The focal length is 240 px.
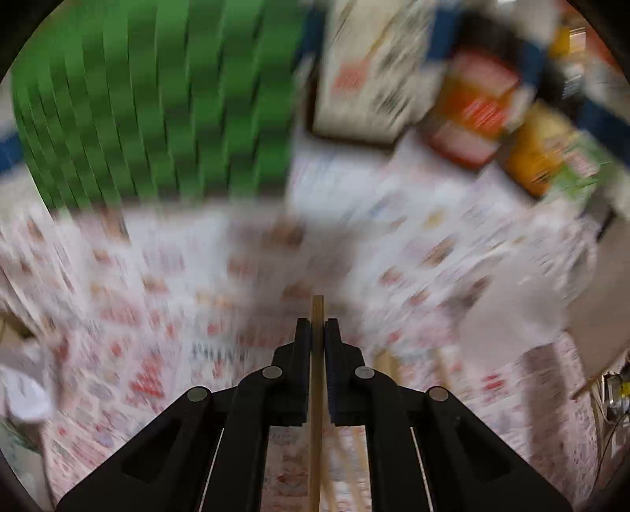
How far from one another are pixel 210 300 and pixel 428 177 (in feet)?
0.76

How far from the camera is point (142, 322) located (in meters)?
0.20

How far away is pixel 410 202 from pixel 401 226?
2.4 centimetres

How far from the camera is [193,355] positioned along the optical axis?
0.19 meters

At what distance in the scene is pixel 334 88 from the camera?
0.13 metres

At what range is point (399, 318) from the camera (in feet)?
0.81

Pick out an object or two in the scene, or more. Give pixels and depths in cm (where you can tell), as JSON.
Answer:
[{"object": "blurred translucent plastic cup", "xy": [523, 327]}, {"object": "wooden chopstick", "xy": [317, 394], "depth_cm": 9.6}, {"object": "green checkered box", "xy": [157, 110], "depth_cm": 7.8}]

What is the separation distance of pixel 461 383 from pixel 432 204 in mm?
183

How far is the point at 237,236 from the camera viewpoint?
0.17m

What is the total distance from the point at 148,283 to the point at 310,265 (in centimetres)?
16.7

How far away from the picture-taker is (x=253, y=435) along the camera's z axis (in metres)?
0.05

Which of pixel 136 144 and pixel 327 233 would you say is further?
pixel 327 233

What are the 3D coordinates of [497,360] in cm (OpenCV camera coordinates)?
(21.9, 11.6, 21.0)

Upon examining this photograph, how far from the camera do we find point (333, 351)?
0.301 feet

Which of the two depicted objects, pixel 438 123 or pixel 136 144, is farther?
pixel 438 123

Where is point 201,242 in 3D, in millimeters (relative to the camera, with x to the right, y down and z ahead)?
(-88, -16, 174)

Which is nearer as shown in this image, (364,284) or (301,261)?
(301,261)

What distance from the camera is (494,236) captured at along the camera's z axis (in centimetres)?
20.2
